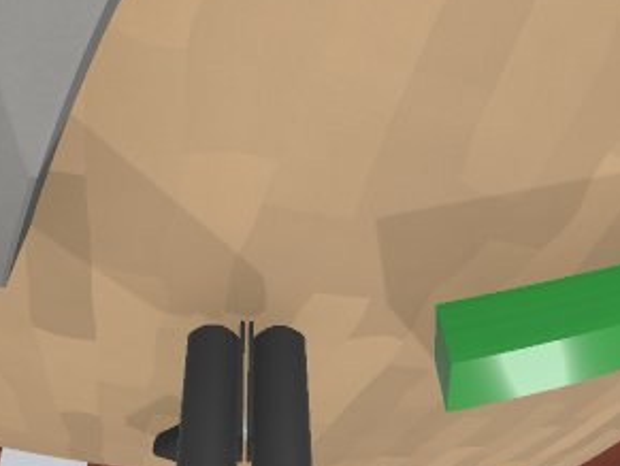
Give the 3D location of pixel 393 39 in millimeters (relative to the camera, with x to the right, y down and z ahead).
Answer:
(14, -31, 75)

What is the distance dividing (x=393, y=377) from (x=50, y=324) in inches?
4.13

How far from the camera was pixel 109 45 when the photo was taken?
0.070 m

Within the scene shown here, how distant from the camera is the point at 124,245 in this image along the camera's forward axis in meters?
0.102

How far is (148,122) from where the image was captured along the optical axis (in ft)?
0.267

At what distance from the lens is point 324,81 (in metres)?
0.080

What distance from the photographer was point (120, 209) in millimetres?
94

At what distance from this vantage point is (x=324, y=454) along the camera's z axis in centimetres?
19.8

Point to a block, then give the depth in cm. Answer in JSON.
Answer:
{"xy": [548, 335], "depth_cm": 11.2}

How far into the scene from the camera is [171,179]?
0.298 feet

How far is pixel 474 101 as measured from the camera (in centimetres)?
8.4

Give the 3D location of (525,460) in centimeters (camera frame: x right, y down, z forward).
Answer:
(12.4, 12.4, 23.9)

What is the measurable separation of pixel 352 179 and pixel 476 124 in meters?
0.026
